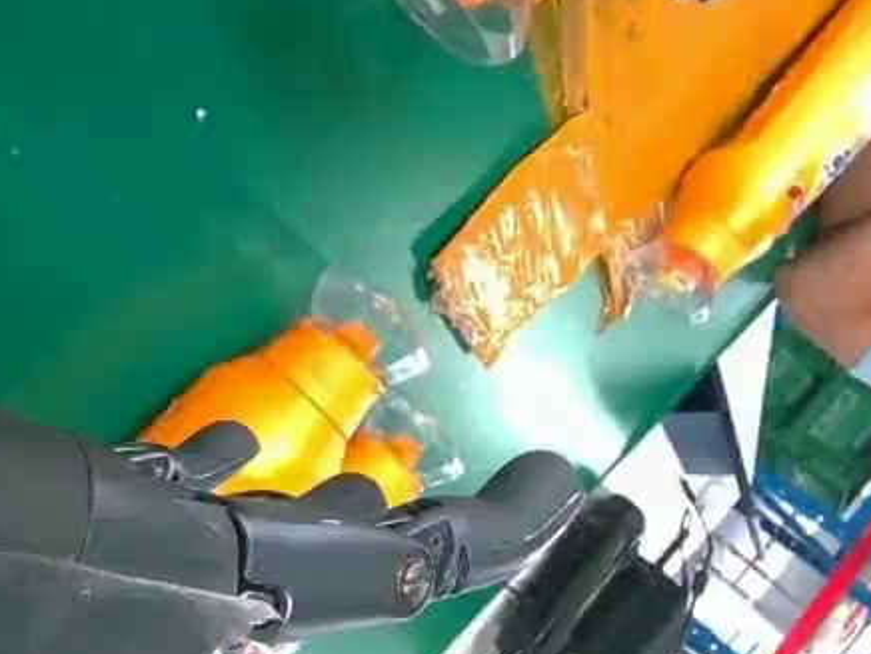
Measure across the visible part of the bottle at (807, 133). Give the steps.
True size ~ 6.1 cm
Edge pixels: (767, 97), (843, 167)
Size in the image = sqrt((843 - 767)**2 + (167 - 97)**2) = 103 px
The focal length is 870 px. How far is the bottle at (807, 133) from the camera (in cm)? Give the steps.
Distance from the camera = focal length * true size / size in the image = 870 * 6.1 / 103 = 51.5 cm
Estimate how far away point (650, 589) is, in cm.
83.9
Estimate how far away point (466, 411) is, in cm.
53.7
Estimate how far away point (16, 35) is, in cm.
25.2
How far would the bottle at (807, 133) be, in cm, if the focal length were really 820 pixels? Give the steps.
Distance from the camera = focal length * true size / size in the image = 820 * 6.1 / 103 = 48.6 cm
